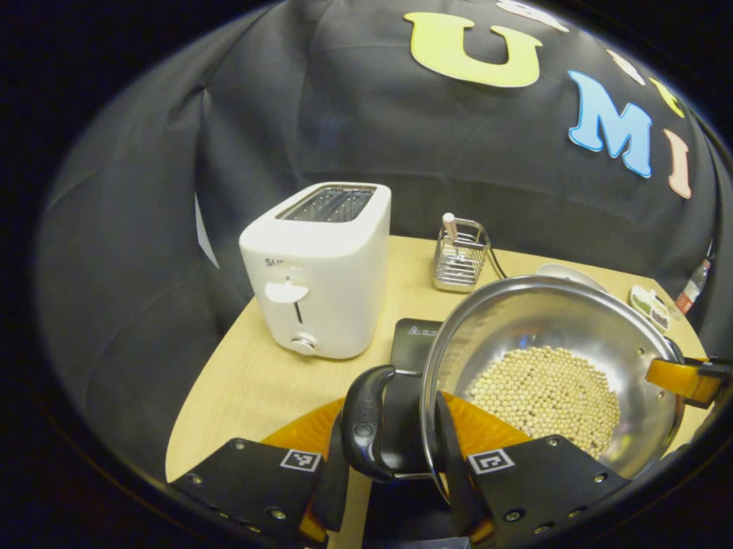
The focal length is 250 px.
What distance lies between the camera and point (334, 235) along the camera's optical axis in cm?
18.7

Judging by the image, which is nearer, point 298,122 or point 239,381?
point 239,381

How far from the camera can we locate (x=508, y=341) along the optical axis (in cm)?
19.8

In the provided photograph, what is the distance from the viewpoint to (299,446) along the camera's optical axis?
7.1 cm

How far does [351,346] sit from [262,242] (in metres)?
0.15

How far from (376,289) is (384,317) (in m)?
0.08

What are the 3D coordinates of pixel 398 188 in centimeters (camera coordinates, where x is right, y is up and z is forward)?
(6.7, 22.0, 51.6)

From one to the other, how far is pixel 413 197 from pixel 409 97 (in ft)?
0.87

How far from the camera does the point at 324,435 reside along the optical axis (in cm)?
8.3

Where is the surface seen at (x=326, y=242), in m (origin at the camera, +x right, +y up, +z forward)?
(-0.030, 0.027, 0.180)

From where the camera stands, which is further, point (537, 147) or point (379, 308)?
point (537, 147)

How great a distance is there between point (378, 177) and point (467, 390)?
49.0 centimetres

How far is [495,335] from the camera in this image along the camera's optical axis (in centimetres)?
19.6

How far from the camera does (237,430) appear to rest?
0.18 meters

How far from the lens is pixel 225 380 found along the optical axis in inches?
9.14

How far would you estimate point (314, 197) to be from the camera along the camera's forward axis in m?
0.29

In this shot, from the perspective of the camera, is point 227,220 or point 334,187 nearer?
point 334,187

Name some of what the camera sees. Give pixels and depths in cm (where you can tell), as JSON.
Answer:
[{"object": "white toaster", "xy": [323, 271], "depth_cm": 18.4}, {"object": "wire utensil holder", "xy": [459, 255]}, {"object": "steel pot", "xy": [520, 320], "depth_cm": 19.9}, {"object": "black induction cooktop", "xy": [410, 343], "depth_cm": 24.1}]
